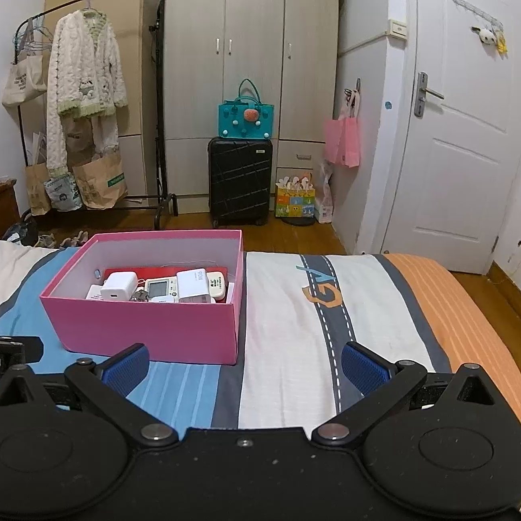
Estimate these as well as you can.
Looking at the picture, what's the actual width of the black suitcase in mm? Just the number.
348
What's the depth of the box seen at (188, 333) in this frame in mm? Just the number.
362
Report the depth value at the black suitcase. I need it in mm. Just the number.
1578
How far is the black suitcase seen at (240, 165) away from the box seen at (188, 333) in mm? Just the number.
1396
